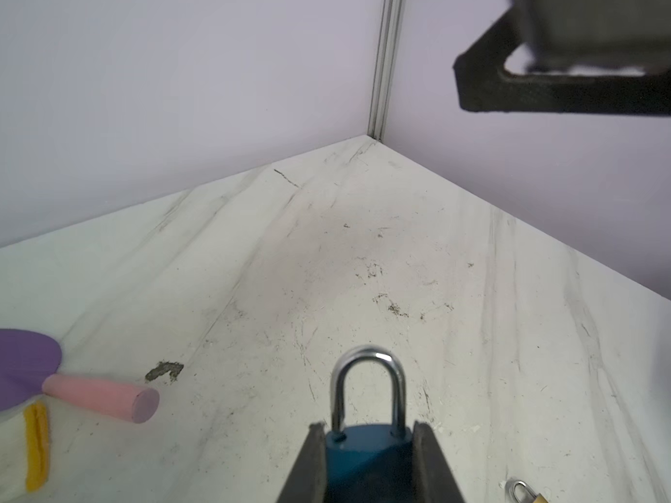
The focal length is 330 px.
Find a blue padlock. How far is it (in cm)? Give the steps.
Location: (369, 452)
Edges: (326, 439), (411, 439)
Size in the image = 411 - 326 = 85 px
Actual size ≈ 2.2 cm
Distance = focal length · actual size / size in the image = 330 · 2.2 / 85 = 8.5 cm
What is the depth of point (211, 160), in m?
0.564
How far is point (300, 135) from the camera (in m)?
0.679
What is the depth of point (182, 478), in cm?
26.0
